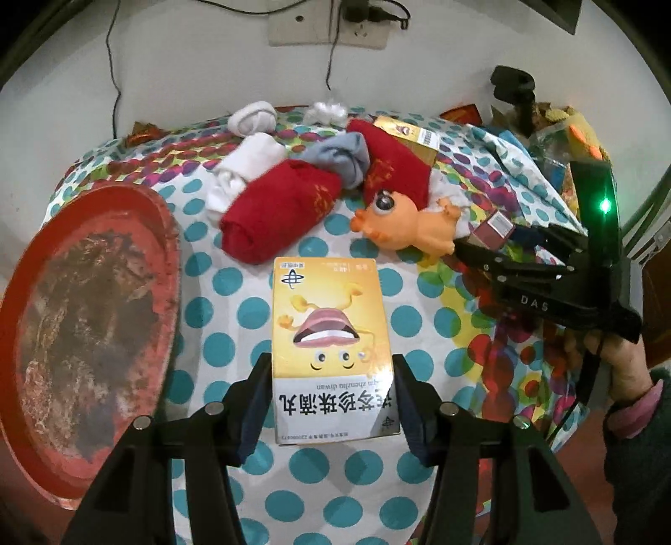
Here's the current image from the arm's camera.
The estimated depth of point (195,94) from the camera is ten inches.
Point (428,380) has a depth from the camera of six inches.
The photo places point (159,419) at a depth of five inches.
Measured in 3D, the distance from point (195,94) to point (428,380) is eighteen inches.
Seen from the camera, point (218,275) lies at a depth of seven inches.
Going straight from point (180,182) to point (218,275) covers six inches.
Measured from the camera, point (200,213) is eight inches away.
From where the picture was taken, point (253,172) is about seven inches away.
